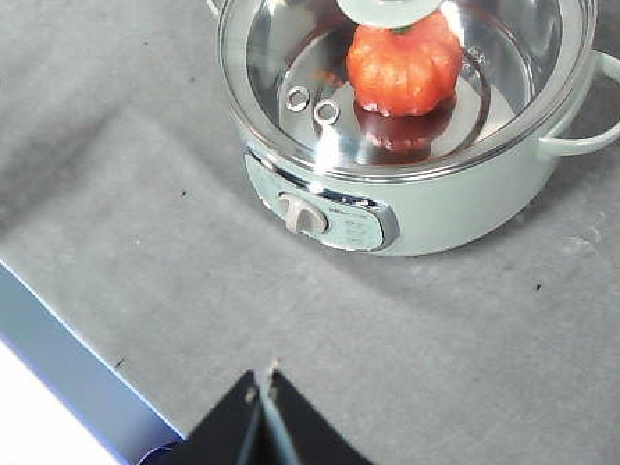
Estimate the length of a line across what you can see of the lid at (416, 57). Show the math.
True size: about 23.4 cm
Edge pixels: (220, 57), (587, 57)
Size in the image = 587 - 220 = 367 px
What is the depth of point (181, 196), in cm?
55.6
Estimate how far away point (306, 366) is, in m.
0.478
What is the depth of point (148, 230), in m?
0.550
